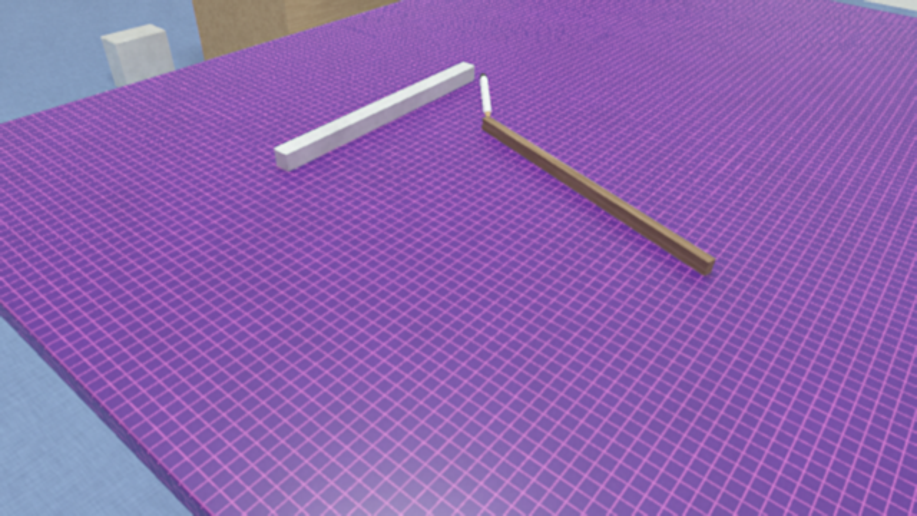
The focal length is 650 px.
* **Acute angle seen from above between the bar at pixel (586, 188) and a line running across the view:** 55°
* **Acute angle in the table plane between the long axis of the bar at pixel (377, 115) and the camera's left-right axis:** 52°
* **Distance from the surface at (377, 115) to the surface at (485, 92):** 6 inches
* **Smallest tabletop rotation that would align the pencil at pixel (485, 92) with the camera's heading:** 2°
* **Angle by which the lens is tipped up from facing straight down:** 52°
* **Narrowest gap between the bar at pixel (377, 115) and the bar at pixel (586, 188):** 3 inches
